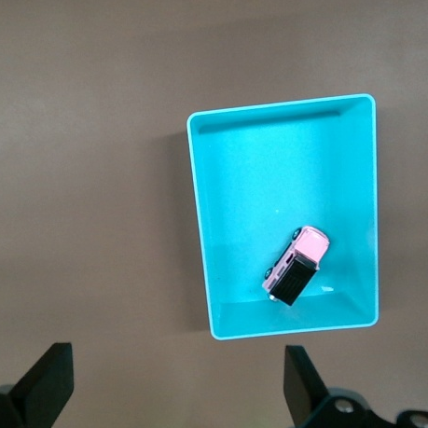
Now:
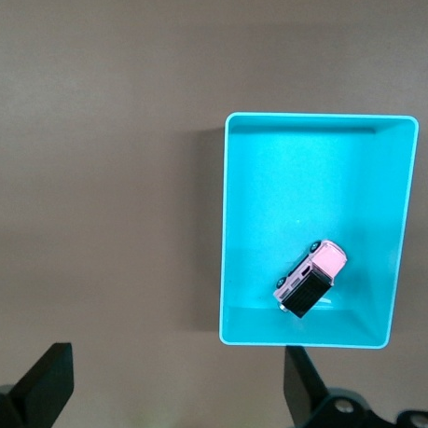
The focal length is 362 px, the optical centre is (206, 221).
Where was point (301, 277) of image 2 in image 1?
[286, 265]
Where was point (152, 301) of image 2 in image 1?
[146, 307]
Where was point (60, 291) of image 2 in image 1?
[55, 308]
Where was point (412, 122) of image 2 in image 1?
[368, 99]
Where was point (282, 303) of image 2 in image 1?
[270, 293]
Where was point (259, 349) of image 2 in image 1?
[257, 341]
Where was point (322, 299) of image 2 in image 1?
[309, 285]
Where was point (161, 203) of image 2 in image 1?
[142, 210]
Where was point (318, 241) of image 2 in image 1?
[299, 228]
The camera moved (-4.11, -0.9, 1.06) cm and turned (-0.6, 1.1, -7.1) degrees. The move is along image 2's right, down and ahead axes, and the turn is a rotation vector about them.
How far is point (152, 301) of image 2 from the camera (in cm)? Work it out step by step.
Match in image 1: (146, 307)
Lens distortion: small
With the camera's turn undone = (146, 307) rotated by (0.6, -1.1, 7.1) degrees = (129, 295)
Shift in x = 129 - 152 = -23 px
Pixels from centre = 129 - 206 = -77 px
Depth = (focal length * move right - pixels from centre * move ahead) / shift = (362 * (-4.11) - (-77) * 1.06) / (-23) = (-1487.82 - (-81.62)) / (-23) = -1406.2 / (-23) = 61.1 cm
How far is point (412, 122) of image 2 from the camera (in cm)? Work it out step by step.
Match in image 1: (368, 99)
Lens distortion: small
With the camera's turn undone = (368, 99) rotated by (0.6, -1.1, 7.1) degrees = (374, 116)
Shift in x = 374 - 412 = -38 px
Pixels from centre = 374 - 206 = 168 px
Depth = (focal length * move right - pixels from centre * move ahead) / shift = (362 * (-4.11) - 168 * 1.06) / (-38) = (-1487.82 - 178.08) / (-38) = -1665.9 / (-38) = 43.8 cm
